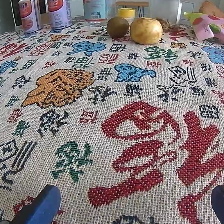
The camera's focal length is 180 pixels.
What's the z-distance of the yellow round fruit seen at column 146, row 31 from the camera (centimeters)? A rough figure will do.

Close to 31 cm.

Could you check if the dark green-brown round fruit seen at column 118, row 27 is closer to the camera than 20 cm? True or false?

false

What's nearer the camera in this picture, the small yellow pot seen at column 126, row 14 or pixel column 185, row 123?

Pixel column 185, row 123, it seems.

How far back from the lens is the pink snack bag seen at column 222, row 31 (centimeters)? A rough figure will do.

34 cm from the camera.

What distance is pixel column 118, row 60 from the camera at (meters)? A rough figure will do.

The camera is 0.28 m from pixel column 118, row 60.

